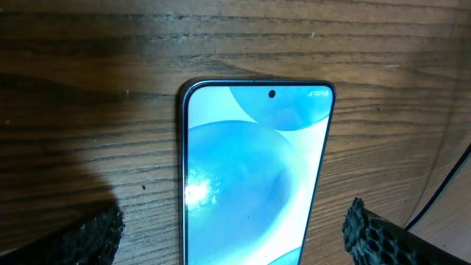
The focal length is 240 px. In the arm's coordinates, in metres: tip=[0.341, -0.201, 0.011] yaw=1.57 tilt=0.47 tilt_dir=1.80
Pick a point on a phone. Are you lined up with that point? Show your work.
Phone: at (254, 177)
Going straight down, the gripper lands at: (219, 197)
Offset right in the image ≈ 0.017 m
Offset up in the image ≈ 0.007 m
Image right, in the arm's axes = (cos(yaw), sin(yaw)) = (cos(1.57), sin(1.57)) = (0.001, 1.000)
Image up, in the arm's axes = (-sin(yaw), cos(yaw)) = (-1.000, 0.001)
Move = offset right × image right + offset up × image up = 0.017 × (0.001, 1.000) + 0.007 × (-1.000, 0.001) = (-0.007, 0.017) m
Target = tip + move = (0.341, -0.201) + (-0.007, 0.017) = (0.334, -0.184) m
Length of the move = √((-0.007)² + 0.017²) = 0.018 m
Lined up (within 0.02 m)? 0.018 < 0.02, so yes
